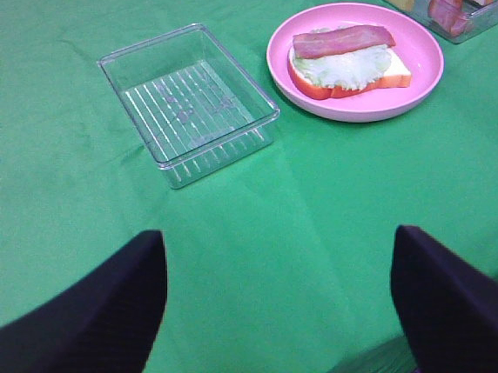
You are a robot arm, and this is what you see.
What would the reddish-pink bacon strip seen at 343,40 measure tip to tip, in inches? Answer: Best guess, 4.9 inches.
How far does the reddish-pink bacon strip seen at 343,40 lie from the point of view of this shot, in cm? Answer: Approximately 53.5 centimetres.
